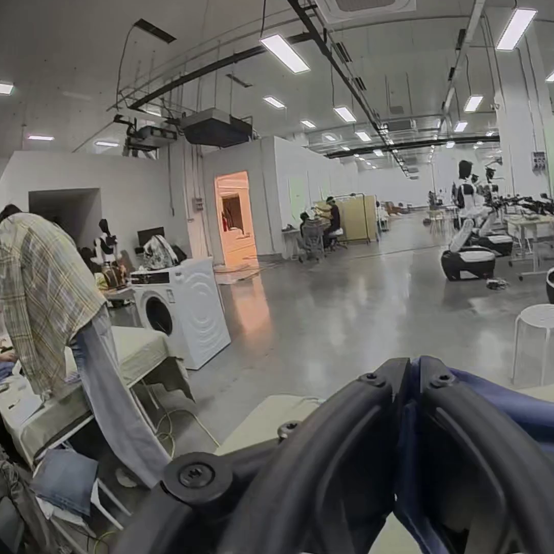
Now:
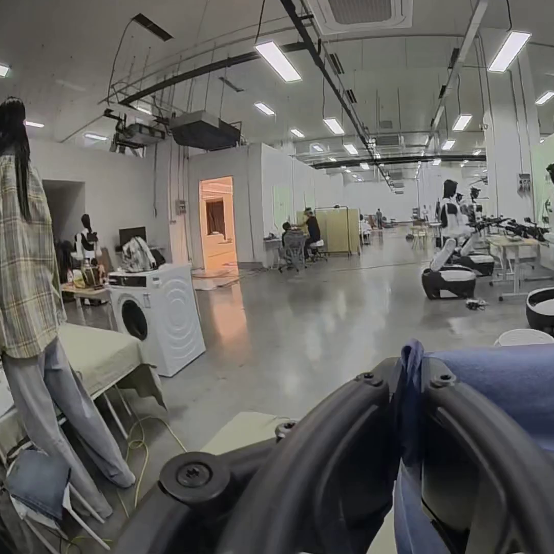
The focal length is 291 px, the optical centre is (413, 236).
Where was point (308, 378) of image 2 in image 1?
[332, 363]
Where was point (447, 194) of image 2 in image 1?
[463, 175]
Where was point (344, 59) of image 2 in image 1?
[351, 47]
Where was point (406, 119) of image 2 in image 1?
[416, 103]
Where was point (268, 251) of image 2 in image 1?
[287, 242]
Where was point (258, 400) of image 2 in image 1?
[284, 386]
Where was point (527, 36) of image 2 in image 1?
[533, 12]
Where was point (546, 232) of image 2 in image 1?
out of view
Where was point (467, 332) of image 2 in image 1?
[488, 311]
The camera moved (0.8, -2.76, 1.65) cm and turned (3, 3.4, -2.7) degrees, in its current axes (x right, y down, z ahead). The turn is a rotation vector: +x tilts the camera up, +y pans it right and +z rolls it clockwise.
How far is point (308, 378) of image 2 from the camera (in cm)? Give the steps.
In image 1: (332, 363)
Lens distortion: too large to triangulate
Depth by eye ≈ 194.4 cm
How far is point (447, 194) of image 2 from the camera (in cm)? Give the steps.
In image 1: (463, 175)
Lens distortion: small
Corrected for the turn = (463, 175) rotated by (-3, -3.4, 2.7) degrees = (447, 193)
Disparity in y = 193 − 194 = -1 px, too small to triangulate
Depth by eye ≈ 388.7 cm
